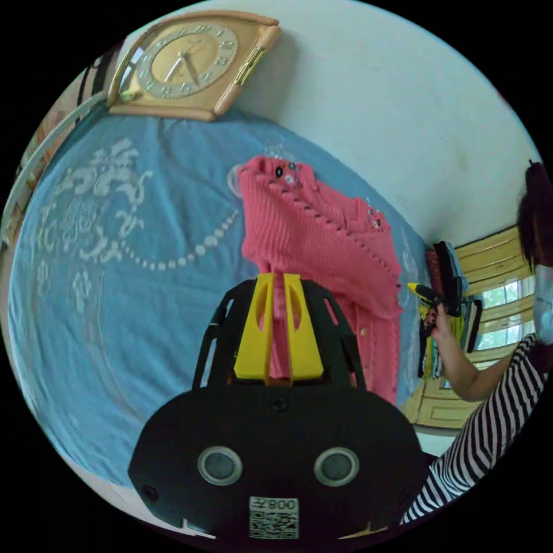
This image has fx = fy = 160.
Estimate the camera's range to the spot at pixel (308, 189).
about 41.2 cm
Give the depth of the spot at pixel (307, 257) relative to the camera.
about 34.4 cm
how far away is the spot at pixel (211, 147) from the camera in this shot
about 30.7 cm
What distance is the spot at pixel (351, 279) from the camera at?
about 39.6 cm
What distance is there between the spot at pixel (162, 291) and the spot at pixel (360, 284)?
about 45.1 cm
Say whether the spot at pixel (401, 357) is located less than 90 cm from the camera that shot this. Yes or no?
yes
